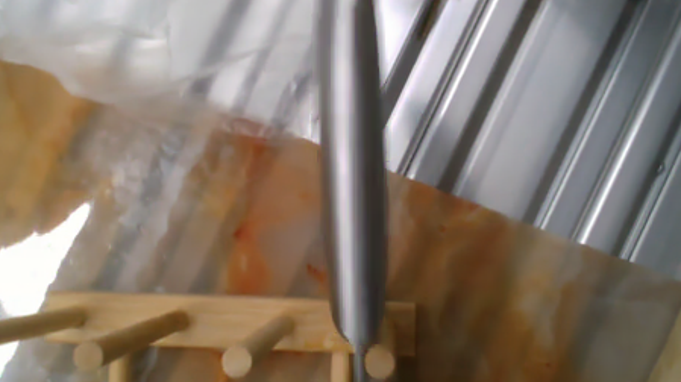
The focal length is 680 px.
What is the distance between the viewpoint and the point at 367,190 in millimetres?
155

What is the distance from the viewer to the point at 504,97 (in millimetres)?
303

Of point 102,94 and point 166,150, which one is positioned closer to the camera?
point 102,94

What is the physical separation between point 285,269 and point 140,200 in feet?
0.236

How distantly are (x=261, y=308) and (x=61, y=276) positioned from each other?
3.72 inches

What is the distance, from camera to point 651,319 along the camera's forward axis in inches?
11.36

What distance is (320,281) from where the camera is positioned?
30.1 centimetres

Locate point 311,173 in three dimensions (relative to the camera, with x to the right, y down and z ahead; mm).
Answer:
(-13, -8, 305)

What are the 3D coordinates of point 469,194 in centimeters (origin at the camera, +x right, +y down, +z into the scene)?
(5.7, 0.2, 30.1)

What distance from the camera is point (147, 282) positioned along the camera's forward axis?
0.306 metres

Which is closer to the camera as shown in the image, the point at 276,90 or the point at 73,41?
the point at 73,41

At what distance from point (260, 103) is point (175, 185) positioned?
0.053 meters

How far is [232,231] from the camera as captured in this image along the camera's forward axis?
30.5 cm

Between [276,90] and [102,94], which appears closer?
[102,94]

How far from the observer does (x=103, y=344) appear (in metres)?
0.210

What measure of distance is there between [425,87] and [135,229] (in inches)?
5.66

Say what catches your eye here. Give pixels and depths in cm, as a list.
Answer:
- steel handle [349,141]: 15.4 cm

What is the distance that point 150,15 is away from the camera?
0.247m
